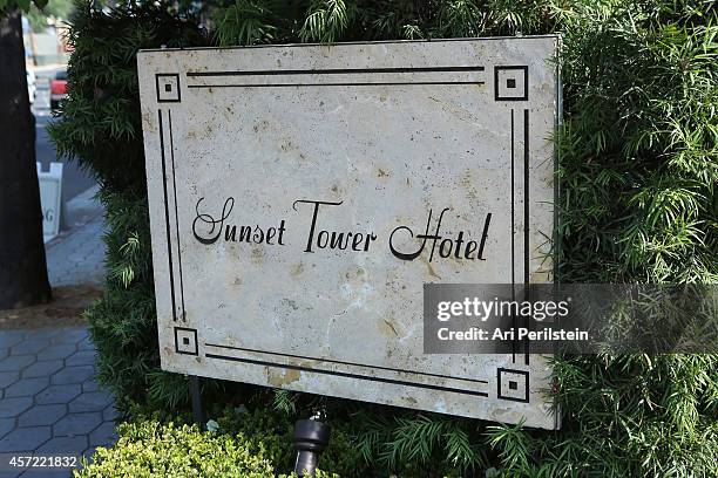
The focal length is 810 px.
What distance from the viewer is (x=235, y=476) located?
9.58 ft

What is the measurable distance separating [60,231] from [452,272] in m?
7.28

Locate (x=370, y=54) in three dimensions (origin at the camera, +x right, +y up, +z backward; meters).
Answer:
(0.04, 0.61, -2.69)

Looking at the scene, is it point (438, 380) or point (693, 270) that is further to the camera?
point (438, 380)

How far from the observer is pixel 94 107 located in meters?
3.44

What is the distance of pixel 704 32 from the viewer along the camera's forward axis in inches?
86.7

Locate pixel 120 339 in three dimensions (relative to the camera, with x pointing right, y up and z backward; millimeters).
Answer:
(-1058, -444, -3607)

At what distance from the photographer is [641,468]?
249 centimetres

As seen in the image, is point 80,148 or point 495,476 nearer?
point 495,476

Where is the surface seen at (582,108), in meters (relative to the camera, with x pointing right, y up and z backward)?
(0.66, 0.39, -2.42)

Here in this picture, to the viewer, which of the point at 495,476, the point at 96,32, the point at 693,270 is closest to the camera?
the point at 693,270

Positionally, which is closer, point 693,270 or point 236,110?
point 693,270

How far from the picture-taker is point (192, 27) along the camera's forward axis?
3.48m

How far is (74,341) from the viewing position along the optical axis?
5.50 m

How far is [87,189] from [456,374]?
10533 millimetres

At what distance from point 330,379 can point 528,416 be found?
2.45ft

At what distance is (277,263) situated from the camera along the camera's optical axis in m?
3.01

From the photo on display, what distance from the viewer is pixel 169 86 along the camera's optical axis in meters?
3.09

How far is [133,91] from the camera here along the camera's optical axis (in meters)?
3.43

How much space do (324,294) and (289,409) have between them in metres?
0.59

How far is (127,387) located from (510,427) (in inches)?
72.1

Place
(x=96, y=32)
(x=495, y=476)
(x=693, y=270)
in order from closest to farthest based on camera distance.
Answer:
(x=693, y=270)
(x=495, y=476)
(x=96, y=32)

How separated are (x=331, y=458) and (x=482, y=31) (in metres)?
1.64
